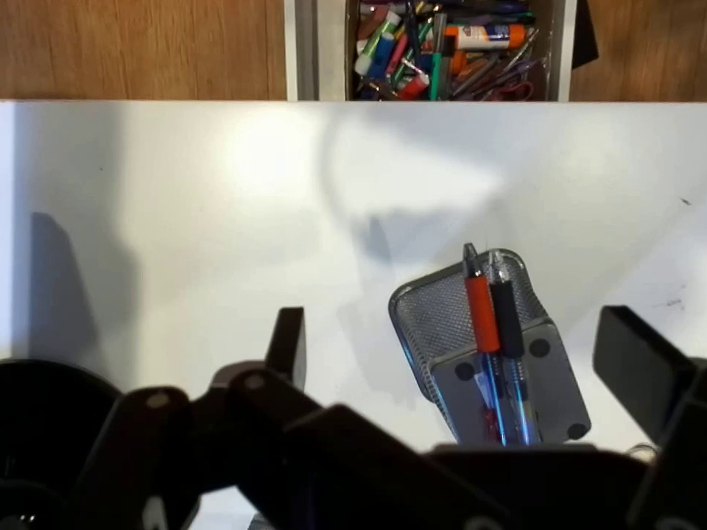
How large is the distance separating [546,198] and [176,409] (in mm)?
314

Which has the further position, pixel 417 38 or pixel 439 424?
pixel 417 38

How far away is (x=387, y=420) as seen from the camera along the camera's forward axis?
40.0 centimetres

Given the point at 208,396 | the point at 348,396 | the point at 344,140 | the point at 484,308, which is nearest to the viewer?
the point at 208,396

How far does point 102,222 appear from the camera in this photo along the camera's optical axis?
36.9 cm

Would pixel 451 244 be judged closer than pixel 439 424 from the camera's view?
Yes

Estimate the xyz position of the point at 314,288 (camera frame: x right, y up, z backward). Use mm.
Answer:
(-27, -17, -378)

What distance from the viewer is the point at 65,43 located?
3.414ft

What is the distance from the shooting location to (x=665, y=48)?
104.9 cm

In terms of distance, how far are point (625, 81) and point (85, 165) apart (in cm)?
104.0

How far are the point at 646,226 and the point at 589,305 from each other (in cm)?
6.5

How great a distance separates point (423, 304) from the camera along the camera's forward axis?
34.5cm

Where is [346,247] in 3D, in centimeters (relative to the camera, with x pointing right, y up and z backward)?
(-0.5, 1.2, -37.1)

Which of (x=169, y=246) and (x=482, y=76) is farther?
(x=482, y=76)

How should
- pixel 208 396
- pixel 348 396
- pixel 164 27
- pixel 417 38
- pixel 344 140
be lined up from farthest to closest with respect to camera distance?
pixel 164 27 > pixel 417 38 > pixel 348 396 > pixel 344 140 > pixel 208 396

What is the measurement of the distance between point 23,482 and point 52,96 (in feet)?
3.135

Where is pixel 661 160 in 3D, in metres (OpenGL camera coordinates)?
(0.202, 0.068, -0.356)

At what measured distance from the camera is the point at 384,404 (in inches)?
15.64

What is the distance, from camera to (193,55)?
3.430 ft

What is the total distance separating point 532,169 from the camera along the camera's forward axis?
1.178 feet

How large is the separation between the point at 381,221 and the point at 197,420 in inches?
10.58

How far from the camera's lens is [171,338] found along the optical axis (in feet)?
1.270

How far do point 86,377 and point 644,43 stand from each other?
1.121 meters
